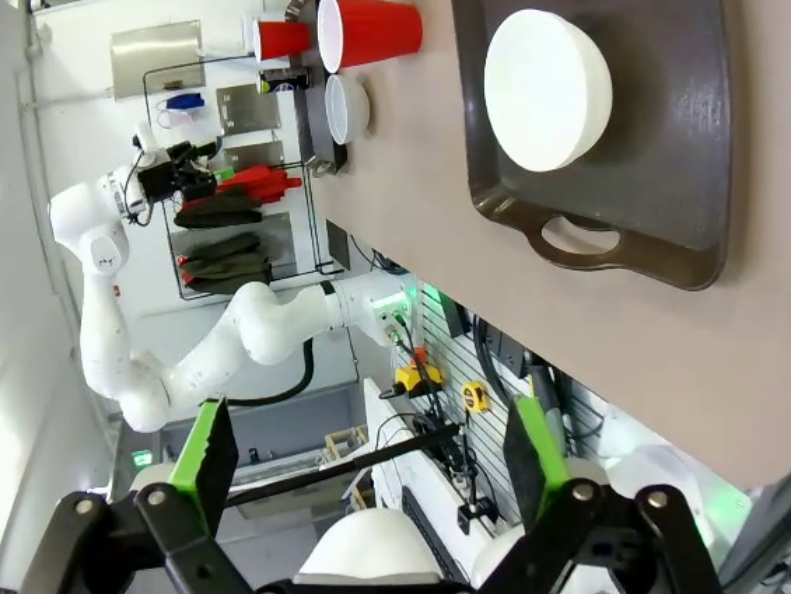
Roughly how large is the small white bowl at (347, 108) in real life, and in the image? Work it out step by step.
Actual size ≈ 10.1 cm
Opposite edges: (347, 77), (347, 142)
Size in pixels = 142 − 77 = 65 px
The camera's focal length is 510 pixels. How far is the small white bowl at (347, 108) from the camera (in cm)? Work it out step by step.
Depth = focal length × actual size / size in pixels = 510 × 10.1 / 65 = 79.2 cm
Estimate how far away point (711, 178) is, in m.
0.251
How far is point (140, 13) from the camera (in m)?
3.457
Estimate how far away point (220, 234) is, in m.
4.394
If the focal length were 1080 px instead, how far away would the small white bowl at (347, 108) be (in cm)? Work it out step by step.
Depth = focal length × actual size / size in pixels = 1080 × 10.1 / 65 = 167.8 cm
